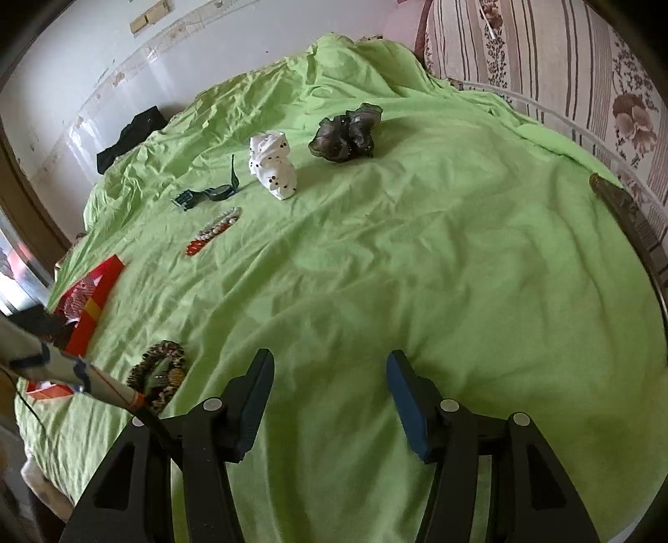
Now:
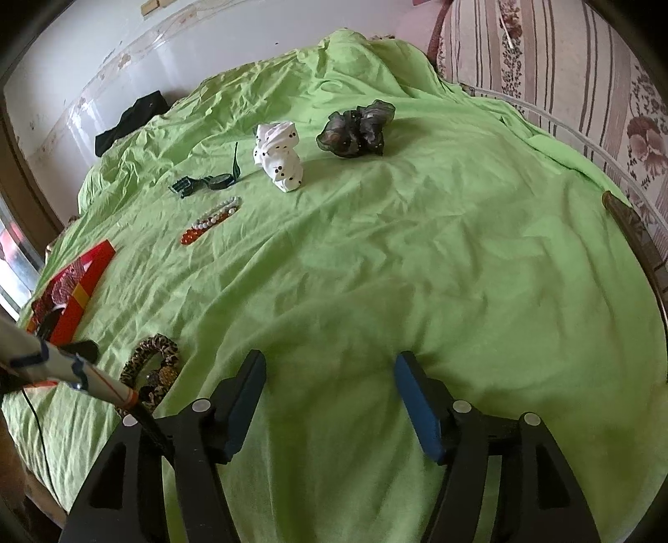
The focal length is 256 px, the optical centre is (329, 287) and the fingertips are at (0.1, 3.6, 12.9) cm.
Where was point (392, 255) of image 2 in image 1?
[380, 253]
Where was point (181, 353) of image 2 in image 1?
[188, 356]
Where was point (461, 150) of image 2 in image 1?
[448, 146]
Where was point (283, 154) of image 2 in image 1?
[276, 164]
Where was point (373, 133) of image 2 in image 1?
[362, 136]
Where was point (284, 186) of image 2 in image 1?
[279, 195]
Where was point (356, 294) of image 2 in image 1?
[345, 292]
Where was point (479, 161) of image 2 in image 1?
[466, 156]
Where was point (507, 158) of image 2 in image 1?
[493, 150]
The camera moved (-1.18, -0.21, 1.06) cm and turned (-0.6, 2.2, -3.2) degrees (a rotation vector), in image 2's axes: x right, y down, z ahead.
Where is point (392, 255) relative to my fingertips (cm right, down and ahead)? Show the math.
Match in image 1: (380, 253)
Lens distortion: too large to triangulate
Depth by eye ≈ 16.0 cm
Right of the camera = (x - centre x) · depth / focal length = (392 - 329) · 16.0 / 256 = 3.9 cm
Down from the camera = (y - centre y) · depth / focal length = (255 - 287) · 16.0 / 256 = -2.0 cm
Offset = (right, down, depth) - fingertips = (3.9, -2.0, 16.0) - (0.1, 3.6, 12.9) = (3.8, -5.6, 3.1) cm
Is that point where the fingertips would close? no
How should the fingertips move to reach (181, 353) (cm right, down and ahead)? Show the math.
Match in image 1: (188, 356)
Lens distortion: too large to triangulate
Depth by eye ≈ 14.4 cm
Right of the camera ≈ -9.7 cm
Down from the camera ≈ 4.3 cm
Offset = (right, down, depth) - fingertips = (-9.7, 4.3, 14.4) - (0.1, 3.6, 12.9) = (-9.8, 0.7, 1.5) cm
Is that point where the fingertips would close? no
